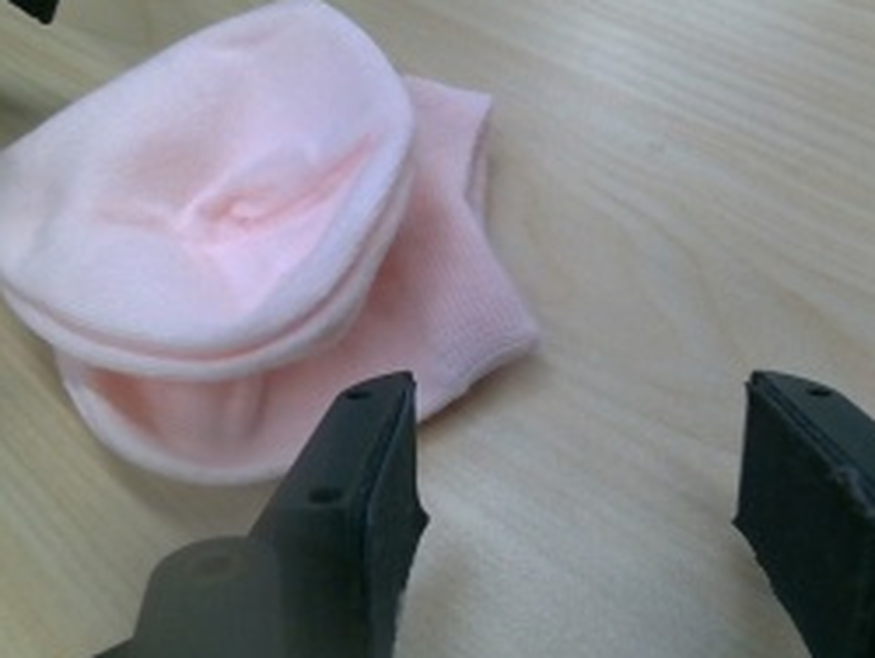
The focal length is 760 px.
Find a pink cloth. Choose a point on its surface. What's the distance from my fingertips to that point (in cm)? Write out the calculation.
Where the fingertips would meet: pixel (572, 443), depth: about 11.2 cm
Pink cloth: pixel (229, 222), depth: about 14.4 cm
Forward = object depth - fingertip depth = 14.4 - 11.2 = 3.2 cm
Right of the fingertips: about -6.3 cm
Down from the fingertips: about -4.0 cm
Distance = sqrt(forward^2 + right^2 + down^2) = sqrt(3.2^2 + (-6.3)^2 + (-4.0)^2) = 8.1 cm
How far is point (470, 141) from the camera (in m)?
0.155
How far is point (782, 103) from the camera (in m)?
0.169
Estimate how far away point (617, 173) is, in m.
0.161
